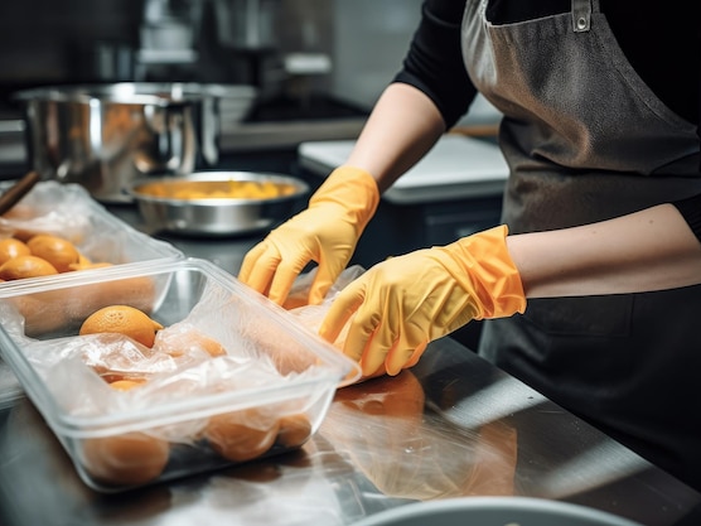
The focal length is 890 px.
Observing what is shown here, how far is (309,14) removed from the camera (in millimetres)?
3413

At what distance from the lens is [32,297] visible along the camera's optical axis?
1108 millimetres

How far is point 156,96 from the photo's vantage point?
215 cm

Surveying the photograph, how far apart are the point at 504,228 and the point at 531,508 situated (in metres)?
0.49

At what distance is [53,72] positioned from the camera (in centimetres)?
311

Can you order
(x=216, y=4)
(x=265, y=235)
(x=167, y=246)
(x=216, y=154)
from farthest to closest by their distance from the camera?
(x=216, y=4) → (x=216, y=154) → (x=265, y=235) → (x=167, y=246)

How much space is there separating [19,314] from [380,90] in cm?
250

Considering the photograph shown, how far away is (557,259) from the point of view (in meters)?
1.11

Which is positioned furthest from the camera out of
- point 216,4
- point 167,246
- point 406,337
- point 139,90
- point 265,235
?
point 216,4

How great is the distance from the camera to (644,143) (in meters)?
1.33

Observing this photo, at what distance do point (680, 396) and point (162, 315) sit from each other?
0.83 meters

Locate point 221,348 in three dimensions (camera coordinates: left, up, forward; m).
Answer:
(0.15, -0.10, 1.02)

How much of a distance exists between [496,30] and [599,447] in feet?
2.20

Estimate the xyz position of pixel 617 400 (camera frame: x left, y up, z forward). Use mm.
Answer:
(-433, -223, 1447)

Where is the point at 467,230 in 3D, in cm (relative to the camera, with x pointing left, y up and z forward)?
(-31, 9, 237)

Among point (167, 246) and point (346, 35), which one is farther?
point (346, 35)

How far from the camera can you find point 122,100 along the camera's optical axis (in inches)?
77.1

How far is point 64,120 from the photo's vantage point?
1905 mm

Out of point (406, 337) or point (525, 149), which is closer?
point (406, 337)

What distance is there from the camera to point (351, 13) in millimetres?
3412

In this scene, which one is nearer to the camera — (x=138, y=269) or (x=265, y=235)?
(x=138, y=269)

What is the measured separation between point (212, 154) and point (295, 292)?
0.94 m

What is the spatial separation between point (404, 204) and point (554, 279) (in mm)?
1190
